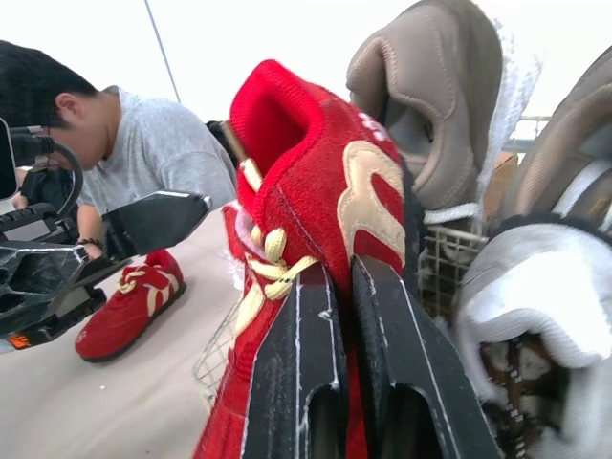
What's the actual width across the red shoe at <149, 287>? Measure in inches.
2.3 inches.
